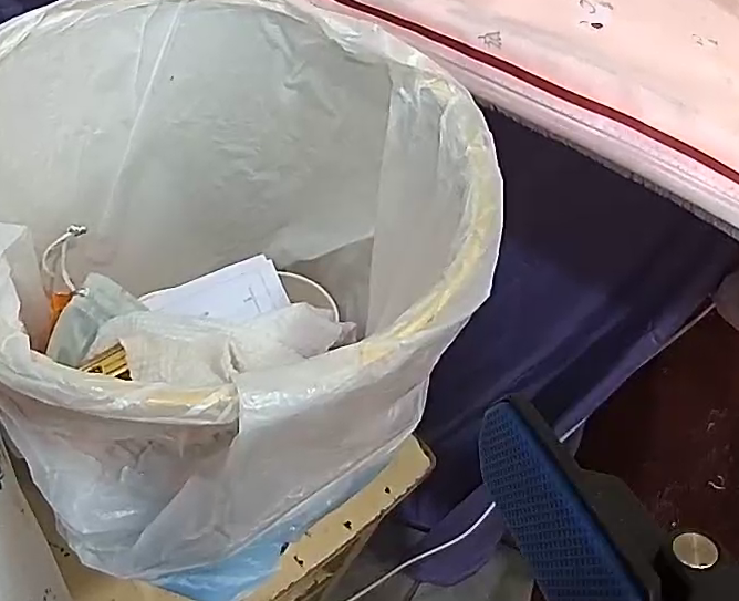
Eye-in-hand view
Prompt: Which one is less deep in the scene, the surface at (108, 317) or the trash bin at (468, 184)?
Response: The trash bin at (468, 184) is nearer.

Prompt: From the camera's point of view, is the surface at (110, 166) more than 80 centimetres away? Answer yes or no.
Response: No.

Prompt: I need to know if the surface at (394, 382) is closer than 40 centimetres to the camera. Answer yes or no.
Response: Yes.

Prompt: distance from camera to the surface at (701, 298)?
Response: I'd estimate 50.0 centimetres.

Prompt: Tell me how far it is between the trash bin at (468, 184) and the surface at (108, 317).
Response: approx 20.1 centimetres

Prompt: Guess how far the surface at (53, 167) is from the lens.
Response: Looks like 35.0 centimetres.

